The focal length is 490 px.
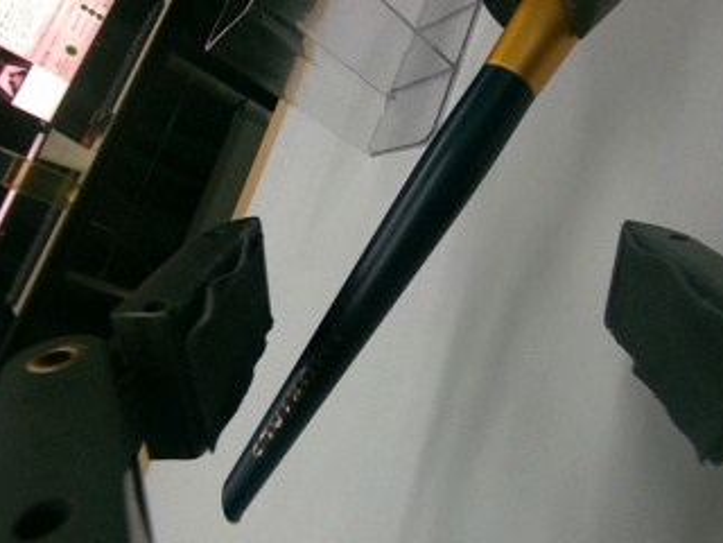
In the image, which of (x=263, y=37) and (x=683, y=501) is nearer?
(x=683, y=501)

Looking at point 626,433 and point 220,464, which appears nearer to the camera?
point 626,433

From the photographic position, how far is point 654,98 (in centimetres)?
15.1

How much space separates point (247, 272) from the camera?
96mm

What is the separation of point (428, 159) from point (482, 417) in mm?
98

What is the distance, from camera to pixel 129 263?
5.475 feet

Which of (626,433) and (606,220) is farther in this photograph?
(606,220)

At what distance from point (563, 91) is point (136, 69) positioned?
117.6 cm

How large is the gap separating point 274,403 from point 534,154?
13.8 centimetres

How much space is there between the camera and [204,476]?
1.002 feet

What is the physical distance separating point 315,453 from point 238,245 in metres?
0.154

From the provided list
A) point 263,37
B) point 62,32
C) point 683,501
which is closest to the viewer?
point 683,501

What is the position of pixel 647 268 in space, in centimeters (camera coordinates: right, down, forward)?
(4.9, -0.1, 8.1)

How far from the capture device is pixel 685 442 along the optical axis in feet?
0.360

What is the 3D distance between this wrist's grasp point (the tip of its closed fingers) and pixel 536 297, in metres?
0.063

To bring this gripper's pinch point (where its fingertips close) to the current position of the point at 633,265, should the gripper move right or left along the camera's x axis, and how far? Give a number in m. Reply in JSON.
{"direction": "right", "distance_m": 0.029}

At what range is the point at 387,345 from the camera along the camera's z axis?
21.2 cm

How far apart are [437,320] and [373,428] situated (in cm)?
5.1

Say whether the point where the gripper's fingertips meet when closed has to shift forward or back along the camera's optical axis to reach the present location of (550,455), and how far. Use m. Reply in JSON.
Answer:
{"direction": "forward", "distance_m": 0.025}

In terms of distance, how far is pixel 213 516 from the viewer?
276mm

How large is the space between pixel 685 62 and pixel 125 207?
1.785 metres

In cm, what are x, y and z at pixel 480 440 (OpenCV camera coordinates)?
(3.9, 5.5, 15.7)

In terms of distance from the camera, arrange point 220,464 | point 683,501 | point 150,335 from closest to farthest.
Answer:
point 150,335, point 683,501, point 220,464

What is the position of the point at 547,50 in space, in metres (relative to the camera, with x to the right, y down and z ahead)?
(0.036, -0.042, 0.091)

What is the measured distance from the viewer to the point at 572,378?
0.455 ft

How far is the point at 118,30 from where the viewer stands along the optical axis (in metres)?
1.657

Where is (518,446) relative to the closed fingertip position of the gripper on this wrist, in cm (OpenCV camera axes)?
(2.8, 5.1, 3.4)
